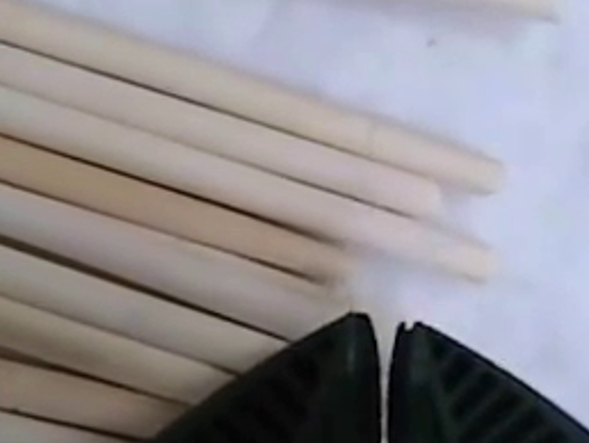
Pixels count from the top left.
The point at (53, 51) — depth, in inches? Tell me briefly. The distance from the camera to the point at (53, 51) is 6.2 inches.
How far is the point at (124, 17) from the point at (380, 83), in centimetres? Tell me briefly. From the point at (124, 17) to the point at (380, 83) it is 4.0 centimetres.
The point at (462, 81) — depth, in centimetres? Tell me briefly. The camera sees the point at (462, 81) at a depth of 16.9 centimetres.
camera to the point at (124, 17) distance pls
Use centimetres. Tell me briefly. The range from the camera to the point at (124, 17) is 16.4 centimetres.
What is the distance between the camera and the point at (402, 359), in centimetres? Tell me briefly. The distance between the lens and the point at (402, 359) is 13.2 centimetres.
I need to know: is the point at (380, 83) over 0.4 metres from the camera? no
